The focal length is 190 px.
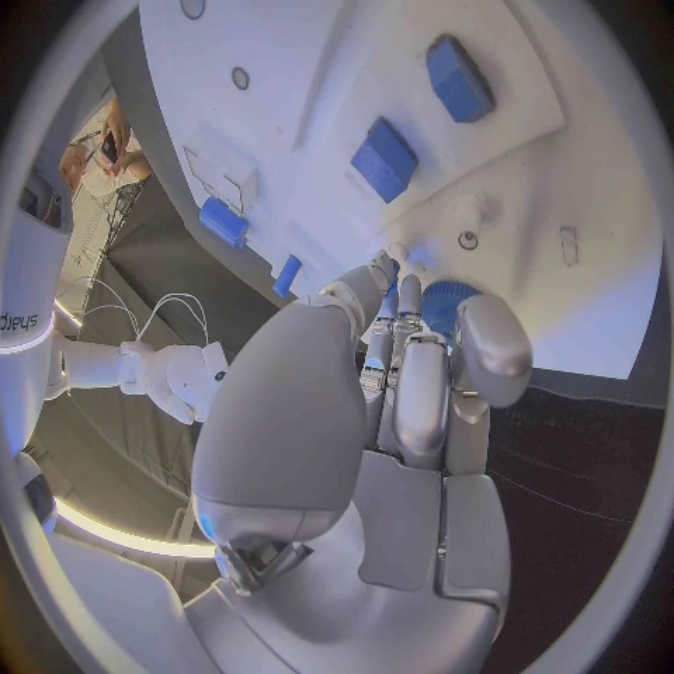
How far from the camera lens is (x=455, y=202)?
73 mm

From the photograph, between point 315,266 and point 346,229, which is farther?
point 315,266

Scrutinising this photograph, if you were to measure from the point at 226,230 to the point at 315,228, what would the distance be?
13.6 cm

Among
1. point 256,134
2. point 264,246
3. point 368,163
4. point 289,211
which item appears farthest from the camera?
point 264,246

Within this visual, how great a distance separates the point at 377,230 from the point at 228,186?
0.425 feet

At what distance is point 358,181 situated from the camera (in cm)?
9.2

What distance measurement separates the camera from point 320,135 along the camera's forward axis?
8.0 centimetres

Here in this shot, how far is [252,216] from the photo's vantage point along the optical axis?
19.5 cm

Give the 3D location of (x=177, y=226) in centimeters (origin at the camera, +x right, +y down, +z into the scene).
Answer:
(-102.7, -56.4, 86.3)

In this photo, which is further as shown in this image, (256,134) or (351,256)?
(351,256)

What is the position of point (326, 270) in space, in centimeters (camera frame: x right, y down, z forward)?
(-1.5, -5.7, 19.4)

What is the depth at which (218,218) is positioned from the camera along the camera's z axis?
192 millimetres

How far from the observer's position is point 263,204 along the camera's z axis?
162 millimetres

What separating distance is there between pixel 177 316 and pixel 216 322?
0.28 meters

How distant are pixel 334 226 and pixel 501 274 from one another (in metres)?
0.12

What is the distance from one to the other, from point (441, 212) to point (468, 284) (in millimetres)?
44

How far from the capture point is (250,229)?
0.23 m

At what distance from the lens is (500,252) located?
0.248ft

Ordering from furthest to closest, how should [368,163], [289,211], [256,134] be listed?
1. [289,211]
2. [256,134]
3. [368,163]

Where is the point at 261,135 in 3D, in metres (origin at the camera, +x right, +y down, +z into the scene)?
(-0.052, -0.107, 0.092)

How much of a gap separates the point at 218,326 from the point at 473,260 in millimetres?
1325

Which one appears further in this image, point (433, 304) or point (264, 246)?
point (264, 246)

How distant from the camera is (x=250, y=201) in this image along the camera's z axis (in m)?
0.15
